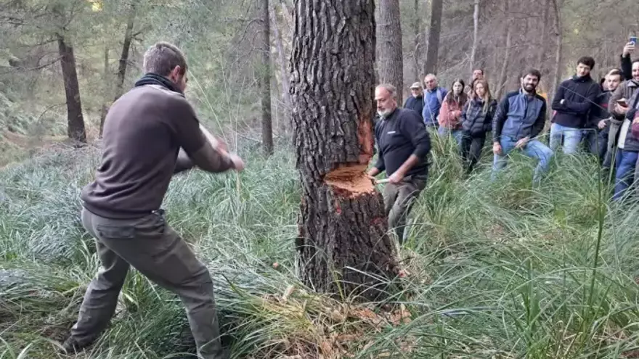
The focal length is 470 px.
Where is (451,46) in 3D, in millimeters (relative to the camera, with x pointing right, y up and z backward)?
(4569, 4632, -16250)

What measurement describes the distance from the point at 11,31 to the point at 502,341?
48.5ft

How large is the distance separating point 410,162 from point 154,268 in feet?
8.42

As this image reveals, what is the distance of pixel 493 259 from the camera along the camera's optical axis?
2623 millimetres

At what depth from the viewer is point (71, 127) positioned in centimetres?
1484

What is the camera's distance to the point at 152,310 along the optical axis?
2943 millimetres

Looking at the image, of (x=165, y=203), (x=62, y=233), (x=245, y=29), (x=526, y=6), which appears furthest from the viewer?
(x=526, y=6)

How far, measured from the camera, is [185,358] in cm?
275

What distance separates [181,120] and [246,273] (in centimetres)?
120

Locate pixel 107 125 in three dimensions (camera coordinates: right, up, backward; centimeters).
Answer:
(-115, 29, -255)

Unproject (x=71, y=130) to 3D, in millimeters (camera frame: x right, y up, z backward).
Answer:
(-7852, 1564, -14844)

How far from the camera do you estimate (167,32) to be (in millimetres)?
9414

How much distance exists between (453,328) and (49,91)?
54.9 feet

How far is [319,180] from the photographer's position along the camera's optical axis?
308 cm

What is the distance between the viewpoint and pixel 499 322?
1916mm

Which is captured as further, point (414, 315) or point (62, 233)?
point (62, 233)

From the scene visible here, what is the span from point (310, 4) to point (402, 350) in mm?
2080

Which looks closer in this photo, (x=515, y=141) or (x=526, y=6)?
(x=515, y=141)

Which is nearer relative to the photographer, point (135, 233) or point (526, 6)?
point (135, 233)

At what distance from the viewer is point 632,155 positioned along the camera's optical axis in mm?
4629

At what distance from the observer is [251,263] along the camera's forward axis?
11.1 feet

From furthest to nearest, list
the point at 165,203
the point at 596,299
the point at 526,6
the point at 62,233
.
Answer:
the point at 526,6
the point at 165,203
the point at 62,233
the point at 596,299

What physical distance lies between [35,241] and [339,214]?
10.6 feet
